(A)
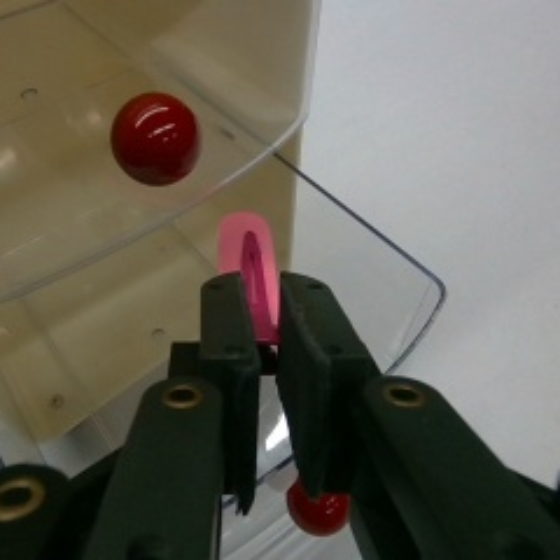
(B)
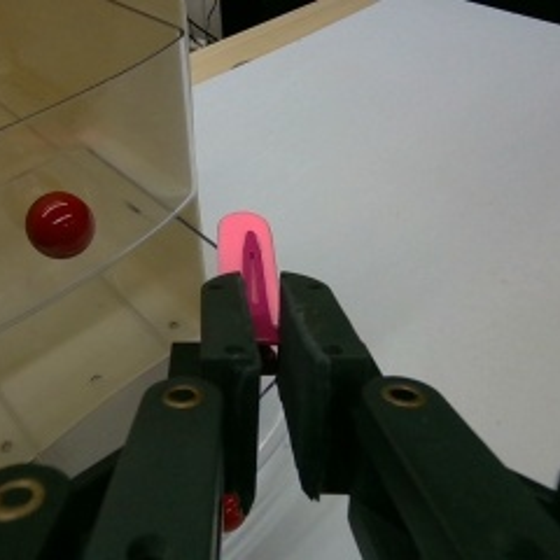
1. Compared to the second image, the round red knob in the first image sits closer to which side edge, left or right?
right
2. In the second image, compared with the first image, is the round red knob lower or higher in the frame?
lower
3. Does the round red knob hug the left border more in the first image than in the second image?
no
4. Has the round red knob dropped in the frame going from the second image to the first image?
no
